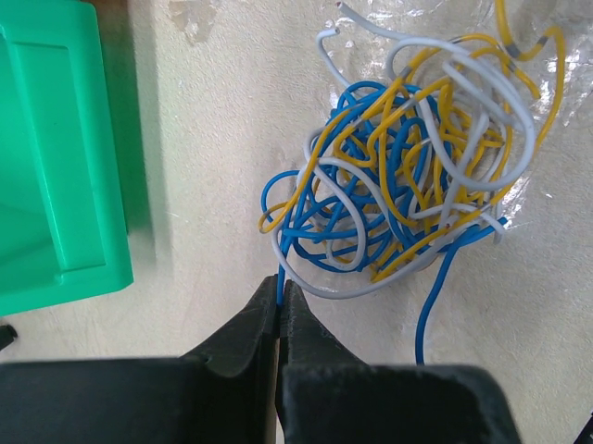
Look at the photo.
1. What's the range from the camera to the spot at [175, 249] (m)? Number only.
0.192
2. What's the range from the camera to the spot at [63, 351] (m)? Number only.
0.276
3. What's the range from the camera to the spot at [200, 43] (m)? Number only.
0.145
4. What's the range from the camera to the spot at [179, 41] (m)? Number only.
0.148
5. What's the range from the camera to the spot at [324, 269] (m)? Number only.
0.151
